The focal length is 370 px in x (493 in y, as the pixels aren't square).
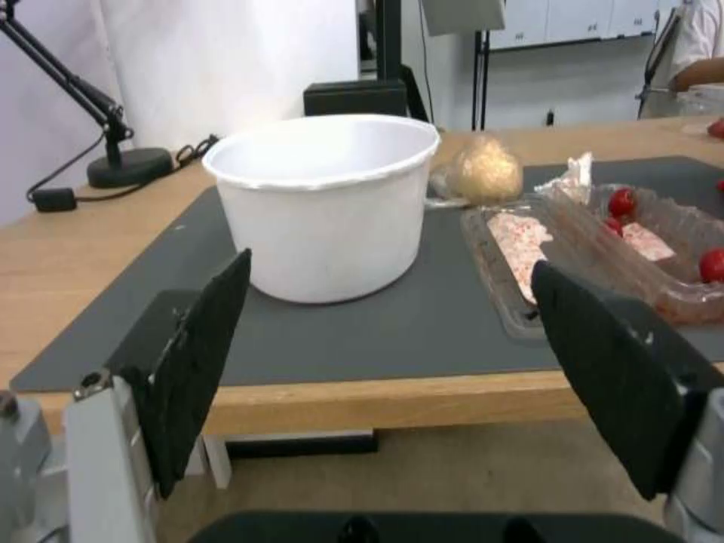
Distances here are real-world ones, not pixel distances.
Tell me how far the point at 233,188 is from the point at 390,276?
14.3 centimetres

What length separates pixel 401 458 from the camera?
115.1 centimetres

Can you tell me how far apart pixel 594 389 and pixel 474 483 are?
110.6 cm

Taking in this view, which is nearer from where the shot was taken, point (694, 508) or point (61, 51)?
point (694, 508)

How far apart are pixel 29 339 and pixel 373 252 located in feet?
0.973

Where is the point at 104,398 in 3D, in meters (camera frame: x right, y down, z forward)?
(-0.048, 0.018, 0.068)

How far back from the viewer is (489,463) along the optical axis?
3.668 ft

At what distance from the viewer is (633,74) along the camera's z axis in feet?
9.520

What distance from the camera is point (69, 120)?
799mm

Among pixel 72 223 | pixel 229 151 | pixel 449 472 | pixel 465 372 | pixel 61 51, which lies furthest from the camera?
pixel 449 472

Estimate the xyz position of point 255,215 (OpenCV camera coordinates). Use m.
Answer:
(-0.082, -0.034, 0.283)

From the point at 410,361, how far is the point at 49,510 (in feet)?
0.718

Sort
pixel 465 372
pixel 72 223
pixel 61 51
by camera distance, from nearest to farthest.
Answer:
1. pixel 465 372
2. pixel 72 223
3. pixel 61 51

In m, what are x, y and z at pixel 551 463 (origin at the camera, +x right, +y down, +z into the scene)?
(0.578, 0.433, 1.103)

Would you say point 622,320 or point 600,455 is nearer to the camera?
point 622,320

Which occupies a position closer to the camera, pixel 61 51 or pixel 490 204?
pixel 490 204

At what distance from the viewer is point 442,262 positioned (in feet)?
1.207

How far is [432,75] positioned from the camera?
9.412ft

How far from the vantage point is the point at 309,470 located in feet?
3.749

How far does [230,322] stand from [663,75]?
2539mm

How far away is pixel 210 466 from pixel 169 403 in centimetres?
126.9

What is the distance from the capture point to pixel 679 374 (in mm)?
71

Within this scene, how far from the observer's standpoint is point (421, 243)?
0.401 m
